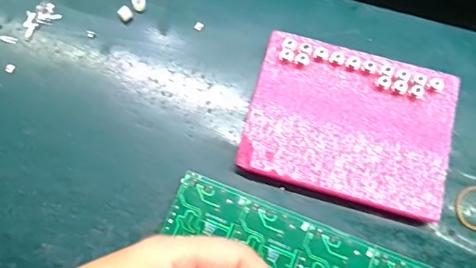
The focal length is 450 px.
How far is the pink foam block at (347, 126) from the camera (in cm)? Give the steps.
Edges: (250, 101), (450, 156)
Physical size ~ 14.8 cm
Apparent size = sqrt((450 - 250)**2 + (156 - 101)**2) = 207 px
Depth = focal length * physical size / apparent size = 450 * 14.8 / 207 = 32.2 cm
